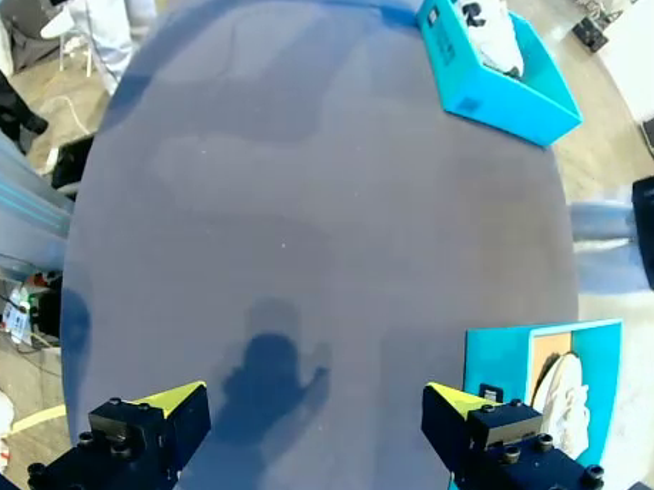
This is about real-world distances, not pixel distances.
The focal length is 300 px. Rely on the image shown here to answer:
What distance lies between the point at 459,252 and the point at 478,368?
0.182 metres

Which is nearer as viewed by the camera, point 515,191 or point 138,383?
point 138,383

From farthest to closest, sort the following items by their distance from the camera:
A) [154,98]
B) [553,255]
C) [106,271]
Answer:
1. [553,255]
2. [154,98]
3. [106,271]

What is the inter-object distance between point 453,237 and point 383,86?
12.09 inches

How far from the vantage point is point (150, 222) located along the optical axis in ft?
1.260

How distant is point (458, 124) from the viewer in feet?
1.685

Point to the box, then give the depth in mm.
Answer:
(512, 385), 293 mm

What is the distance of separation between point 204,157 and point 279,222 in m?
0.161

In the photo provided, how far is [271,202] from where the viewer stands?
41.8cm

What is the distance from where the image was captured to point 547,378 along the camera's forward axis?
1.280 ft

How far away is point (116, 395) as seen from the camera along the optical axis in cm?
31.4

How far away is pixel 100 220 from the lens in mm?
371

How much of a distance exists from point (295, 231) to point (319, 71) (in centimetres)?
31.6

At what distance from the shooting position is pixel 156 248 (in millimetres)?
377

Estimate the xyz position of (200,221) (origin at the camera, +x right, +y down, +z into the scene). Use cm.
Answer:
(-17.7, -3.6, 39.6)

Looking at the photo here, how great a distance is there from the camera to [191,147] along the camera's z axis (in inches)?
16.56

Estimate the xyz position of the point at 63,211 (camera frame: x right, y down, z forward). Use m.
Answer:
(-0.729, -0.121, 0.594)

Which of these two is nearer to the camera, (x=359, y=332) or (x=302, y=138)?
(x=359, y=332)
